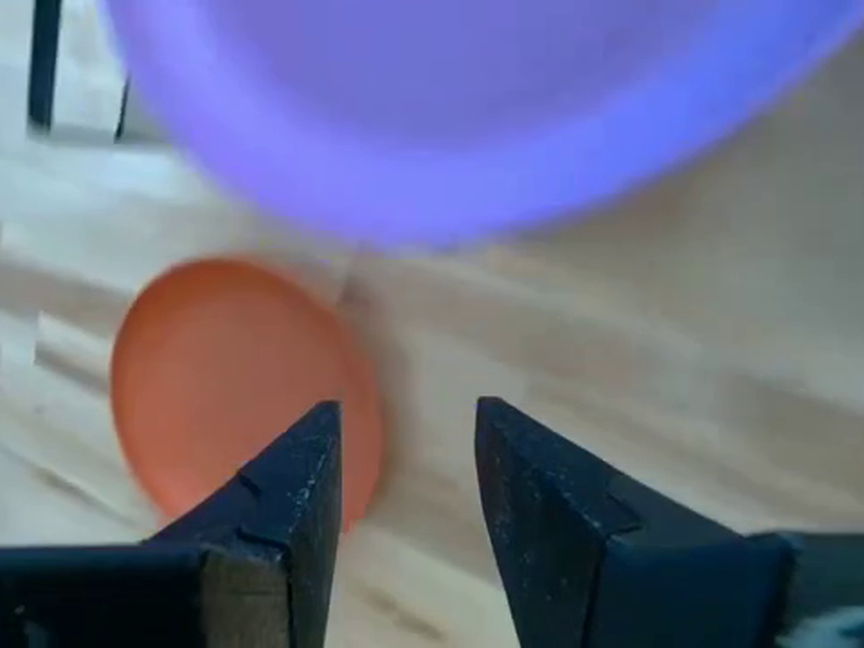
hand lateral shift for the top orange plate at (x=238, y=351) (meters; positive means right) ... -0.086
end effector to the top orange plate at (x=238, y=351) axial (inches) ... 10.0
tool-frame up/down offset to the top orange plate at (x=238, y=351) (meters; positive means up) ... -0.093
